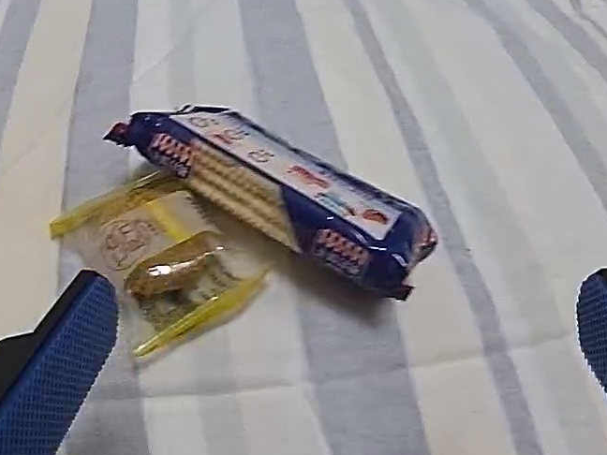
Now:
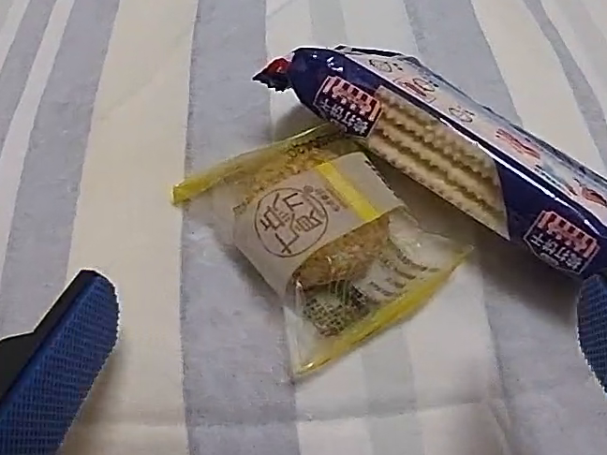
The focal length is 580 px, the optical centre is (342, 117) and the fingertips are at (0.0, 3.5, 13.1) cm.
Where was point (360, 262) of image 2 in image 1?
[185, 275]
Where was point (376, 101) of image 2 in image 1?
[191, 150]
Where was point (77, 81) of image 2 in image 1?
out of view
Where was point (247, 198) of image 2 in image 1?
[96, 229]
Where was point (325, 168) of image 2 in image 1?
[153, 204]
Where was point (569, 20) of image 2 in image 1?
[409, 62]
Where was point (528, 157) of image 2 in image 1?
[315, 187]
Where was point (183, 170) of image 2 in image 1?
[60, 211]
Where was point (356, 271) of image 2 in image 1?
[184, 282]
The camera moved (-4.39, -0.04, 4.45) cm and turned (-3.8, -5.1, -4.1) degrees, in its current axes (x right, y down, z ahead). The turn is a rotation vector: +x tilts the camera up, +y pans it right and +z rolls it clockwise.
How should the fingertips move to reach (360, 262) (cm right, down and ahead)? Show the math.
Match in image 1: (185, 275)
Lens distortion: too large to triangulate
Estimated depth ≈ 14.0 cm
Right of the camera = (x - centre x) · depth / focal length = (360 - 342) · 14.0 / 580 = 0.4 cm
Down from the camera = (y - centre y) · depth / focal length = (262 - 117) · 14.0 / 580 = 3.5 cm
From the fingertips = (right, down, depth) - fingertips = (0.4, 3.5, 14.0) - (0.0, 3.5, 13.1) = (0.4, 0.0, 0.9) cm
Would closing now pinch that exact spot? maybe
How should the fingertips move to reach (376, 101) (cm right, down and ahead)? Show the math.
Match in image 1: (191, 150)
Lens distortion: small
Corrected for the turn = (191, 150) rotated by (3.8, 5.1, 4.1) degrees = (245, 102)
Parallax in x = 245 - 376 = -131 px
Pixels from centre = 245 - 342 = -97 px
Depth = (focal length · move right - pixels from centre · move ahead) / parallax = (580 · (-4.39) - (-97) · 4.45) / (-131) = (-2546.2 - (-431.65)) / (-131) = -2114.55 / (-131) = 16.1 cm
Right of the camera = (x - centre x) · depth / focal length = (376 - 342) · 16.1 / 580 = 0.9 cm
Down from the camera = (y - centre y) · depth / focal length = (101 - 117) · 16.1 / 580 = -0.4 cm
From the fingertips = (right, down, depth) - fingertips = (0.9, -0.4, 16.1) - (0.0, 3.5, 13.1) = (0.9, -3.9, 3.0) cm
Would closing now pinch that exact spot? no
